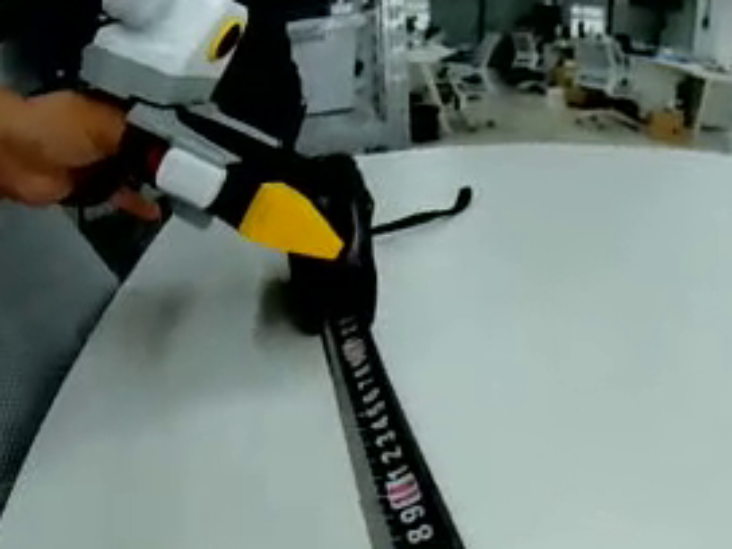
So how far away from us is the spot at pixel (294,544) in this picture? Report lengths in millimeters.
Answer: 177 millimeters
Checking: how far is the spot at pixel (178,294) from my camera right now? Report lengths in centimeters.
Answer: 38.0 centimeters
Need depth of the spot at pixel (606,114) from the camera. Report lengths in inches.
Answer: 167.8 inches
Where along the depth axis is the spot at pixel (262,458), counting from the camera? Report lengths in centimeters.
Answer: 22.0 centimeters
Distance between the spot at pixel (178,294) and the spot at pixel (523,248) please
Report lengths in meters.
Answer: 0.234 meters
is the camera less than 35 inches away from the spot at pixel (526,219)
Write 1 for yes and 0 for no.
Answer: 1
